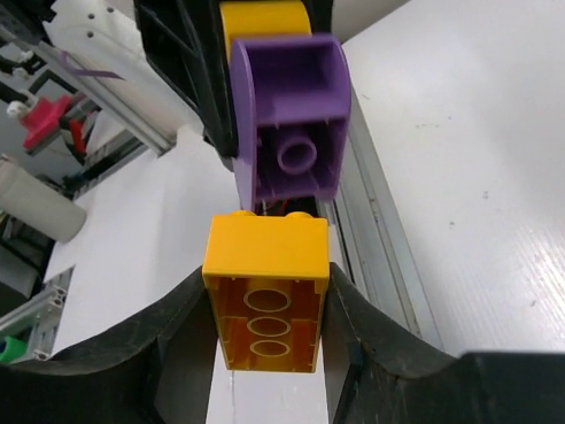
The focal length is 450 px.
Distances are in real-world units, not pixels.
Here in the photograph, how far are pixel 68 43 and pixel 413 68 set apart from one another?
1.341 feet

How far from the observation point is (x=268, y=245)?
0.384 ft

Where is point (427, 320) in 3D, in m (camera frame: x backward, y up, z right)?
(-0.385, -0.093, 0.125)

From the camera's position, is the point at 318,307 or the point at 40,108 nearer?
the point at 318,307

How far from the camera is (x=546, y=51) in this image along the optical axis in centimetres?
46.7

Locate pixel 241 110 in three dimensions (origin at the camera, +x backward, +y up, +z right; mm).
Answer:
(-144, 32, -13)

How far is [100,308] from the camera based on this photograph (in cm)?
68.8

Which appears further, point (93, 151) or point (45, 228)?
point (93, 151)

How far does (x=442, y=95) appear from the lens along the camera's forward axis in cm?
52.1

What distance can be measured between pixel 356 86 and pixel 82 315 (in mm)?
543

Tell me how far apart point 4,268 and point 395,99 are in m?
2.607

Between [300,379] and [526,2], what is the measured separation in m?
0.497

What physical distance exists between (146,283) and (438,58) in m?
0.501

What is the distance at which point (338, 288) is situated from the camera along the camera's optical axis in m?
0.114

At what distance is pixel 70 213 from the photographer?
33.97 inches

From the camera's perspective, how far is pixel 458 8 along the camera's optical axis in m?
0.590

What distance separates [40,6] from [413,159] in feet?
1.363

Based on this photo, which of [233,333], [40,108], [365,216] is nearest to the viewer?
[233,333]

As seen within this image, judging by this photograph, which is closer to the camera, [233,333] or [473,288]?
[233,333]

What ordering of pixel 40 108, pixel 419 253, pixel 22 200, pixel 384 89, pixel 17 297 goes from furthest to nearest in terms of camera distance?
1. pixel 17 297
2. pixel 40 108
3. pixel 22 200
4. pixel 384 89
5. pixel 419 253

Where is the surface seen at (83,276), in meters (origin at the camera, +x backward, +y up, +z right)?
(-0.776, -0.111, -0.343)

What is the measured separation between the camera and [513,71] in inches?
18.78

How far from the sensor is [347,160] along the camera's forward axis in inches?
22.00
